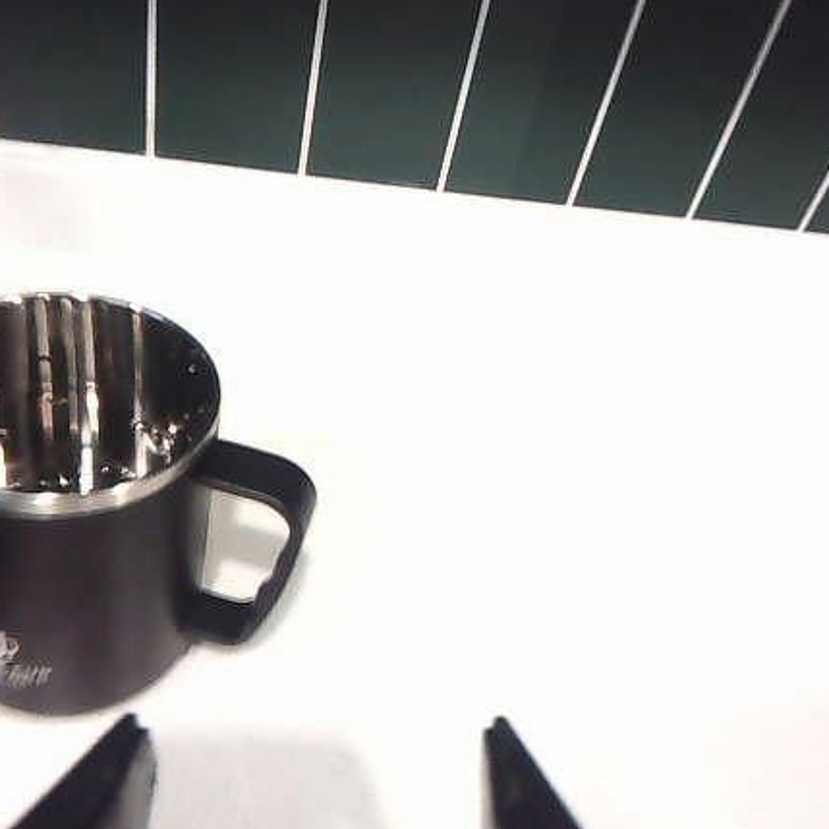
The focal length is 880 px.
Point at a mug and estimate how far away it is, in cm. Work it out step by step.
Location: (55, 414)
Edge pixels: (65, 293), (155, 679)
Size in the image = sqrt((155 - 65)**2 + (679 - 293)**2) = 396 px
Real size ~ 12.8 cm
Depth = focal length * real size / size in the image = 880 * 12.8 / 396 = 28.4 cm
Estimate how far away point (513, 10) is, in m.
0.428
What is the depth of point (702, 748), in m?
0.319
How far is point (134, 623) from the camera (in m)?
0.263
